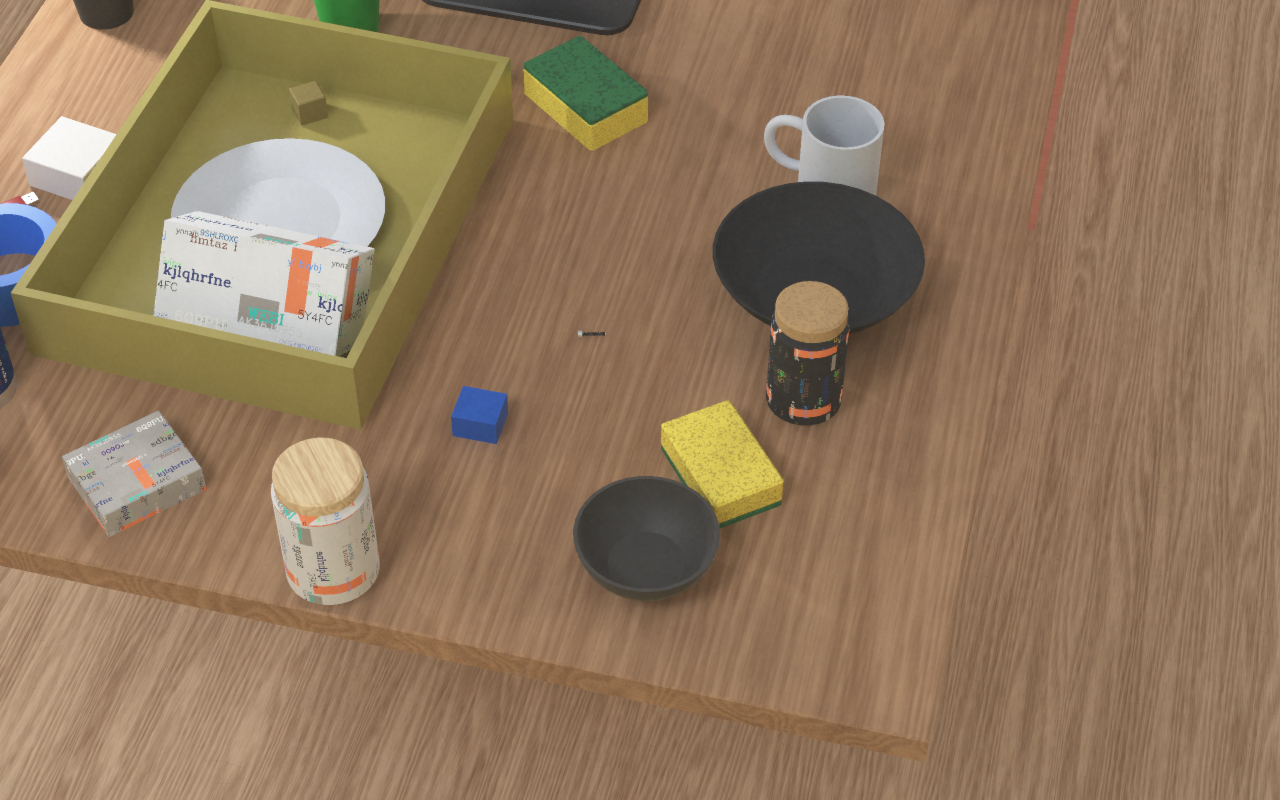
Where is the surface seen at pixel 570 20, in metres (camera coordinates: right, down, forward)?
(-0.068, -0.371, 2.151)

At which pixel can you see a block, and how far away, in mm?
(308,103), 2041 mm

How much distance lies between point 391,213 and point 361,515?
1.404 ft

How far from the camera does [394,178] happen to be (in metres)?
2.01

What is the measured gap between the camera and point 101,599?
2.70m

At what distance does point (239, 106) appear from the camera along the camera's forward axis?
207.5 cm

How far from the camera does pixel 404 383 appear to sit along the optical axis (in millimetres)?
1847

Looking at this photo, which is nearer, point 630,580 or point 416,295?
point 630,580

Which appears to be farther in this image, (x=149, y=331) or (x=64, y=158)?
(x=64, y=158)

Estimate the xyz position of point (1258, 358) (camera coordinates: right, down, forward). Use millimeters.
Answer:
(836, -56, 2979)

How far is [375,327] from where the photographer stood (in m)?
1.79

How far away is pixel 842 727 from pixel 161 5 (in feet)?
3.42

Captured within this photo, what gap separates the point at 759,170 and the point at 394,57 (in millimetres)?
354

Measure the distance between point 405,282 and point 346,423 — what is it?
0.13 m

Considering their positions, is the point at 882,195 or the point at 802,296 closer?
the point at 802,296

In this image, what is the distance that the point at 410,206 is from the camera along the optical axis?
1986 millimetres

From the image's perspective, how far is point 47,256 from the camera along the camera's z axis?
1842mm

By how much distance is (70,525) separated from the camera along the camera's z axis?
5.726 ft
